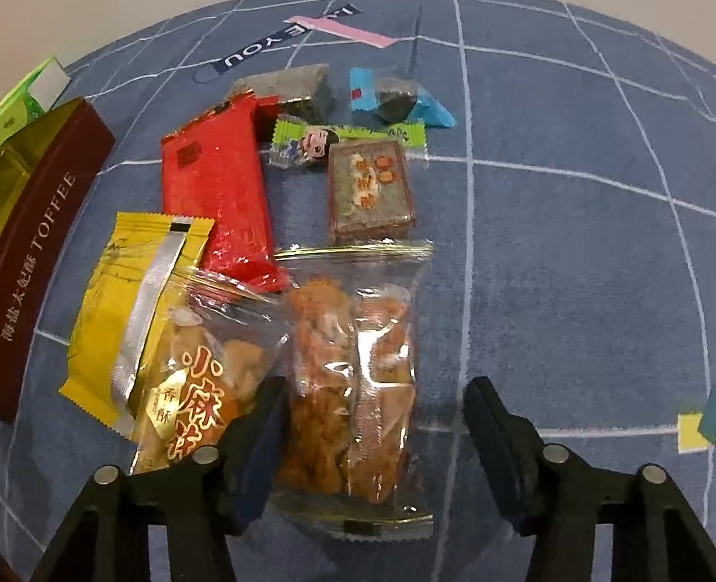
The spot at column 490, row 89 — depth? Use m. About 0.190 m.
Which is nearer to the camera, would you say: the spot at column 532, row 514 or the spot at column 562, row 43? The spot at column 532, row 514.
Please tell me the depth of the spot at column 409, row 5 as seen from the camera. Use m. About 0.254 m.
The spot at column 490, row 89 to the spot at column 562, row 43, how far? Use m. About 0.123 m.
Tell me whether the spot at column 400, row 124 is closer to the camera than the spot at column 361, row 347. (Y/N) N.
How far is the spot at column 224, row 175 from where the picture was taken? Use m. About 0.151 m.
